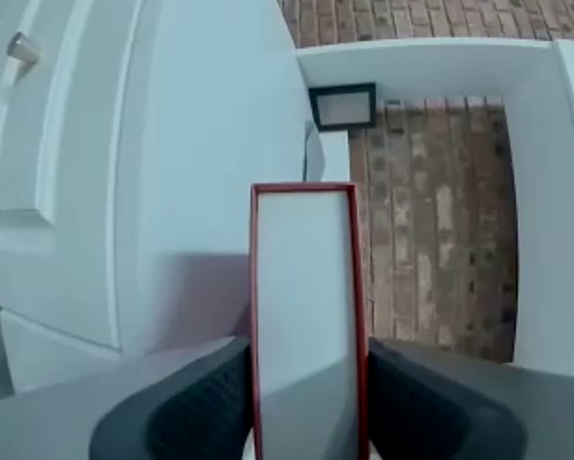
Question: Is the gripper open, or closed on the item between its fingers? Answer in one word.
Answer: Closed

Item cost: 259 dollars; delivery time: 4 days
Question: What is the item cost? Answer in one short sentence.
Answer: The item cost is 259 dollars.

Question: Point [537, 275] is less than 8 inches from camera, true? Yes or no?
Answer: no

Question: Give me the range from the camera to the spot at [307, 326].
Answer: 3.7 inches

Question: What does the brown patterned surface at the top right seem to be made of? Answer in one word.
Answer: Brick

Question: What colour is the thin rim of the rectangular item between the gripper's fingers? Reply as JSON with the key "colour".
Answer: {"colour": "red"}

